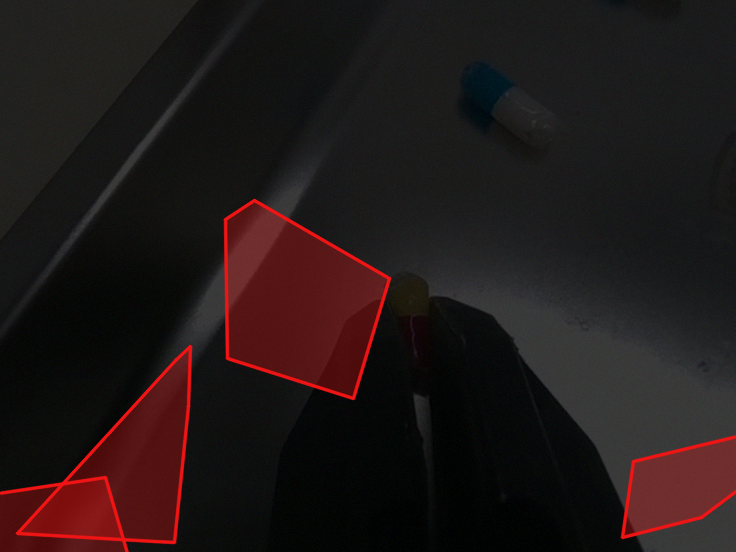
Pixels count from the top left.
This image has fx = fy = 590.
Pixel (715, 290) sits 104 mm from the camera.
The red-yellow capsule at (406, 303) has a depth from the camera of 100 mm.
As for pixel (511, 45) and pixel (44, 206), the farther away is pixel (511, 45).
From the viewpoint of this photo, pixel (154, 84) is 107 mm away.
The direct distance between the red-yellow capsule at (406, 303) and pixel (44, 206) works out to 62 mm.
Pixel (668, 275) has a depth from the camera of 106 mm.
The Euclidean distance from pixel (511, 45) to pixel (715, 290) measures 67 mm.
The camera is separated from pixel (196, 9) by 118 mm.
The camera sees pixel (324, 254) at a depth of 111 mm.
